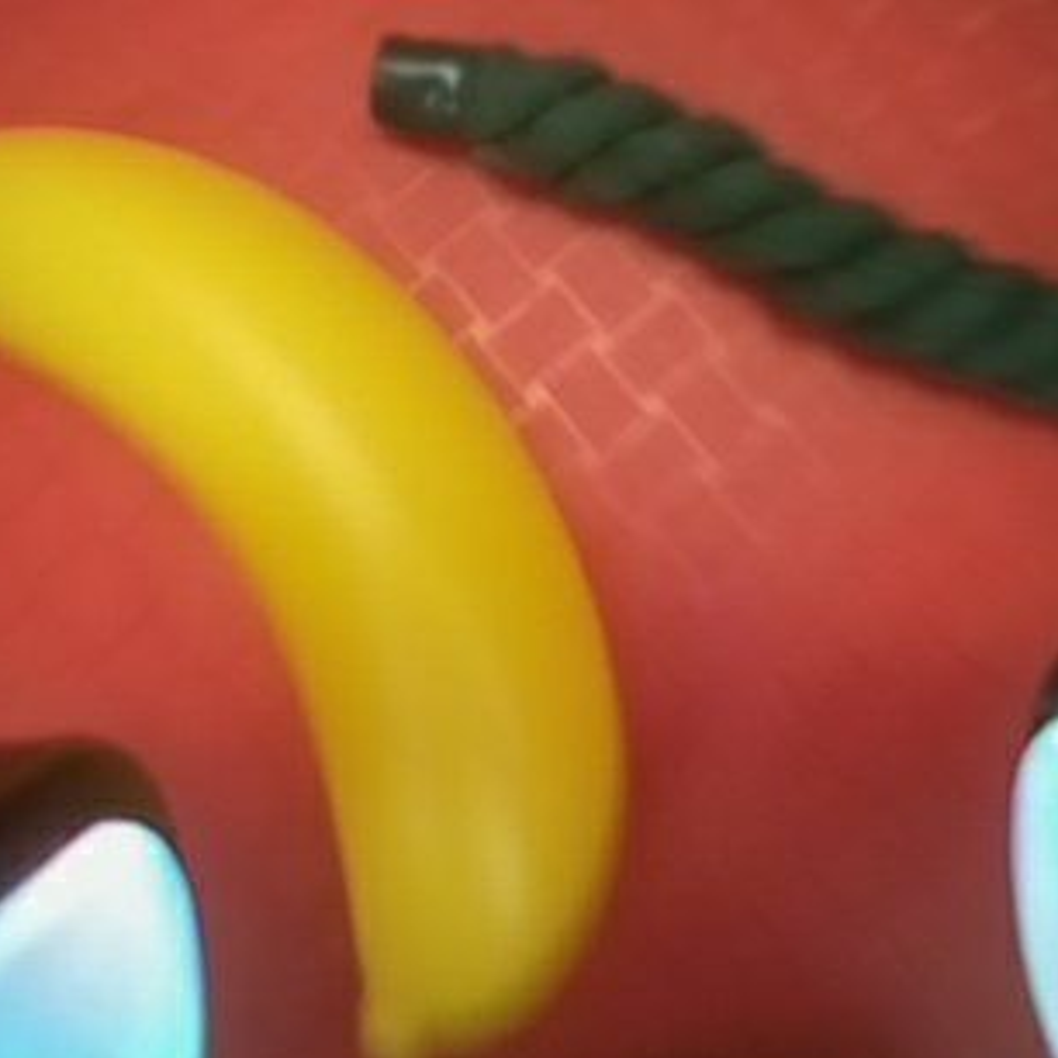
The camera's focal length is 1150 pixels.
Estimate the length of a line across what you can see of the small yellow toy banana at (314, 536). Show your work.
Real span ≈ 8.3 cm
Endpoints: (64, 129), (575, 960)
Span in pixels = √((575 − 64)² + (960 − 129)²) = 976 px
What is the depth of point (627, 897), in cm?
10.7
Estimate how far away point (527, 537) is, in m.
0.091
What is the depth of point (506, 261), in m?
0.113
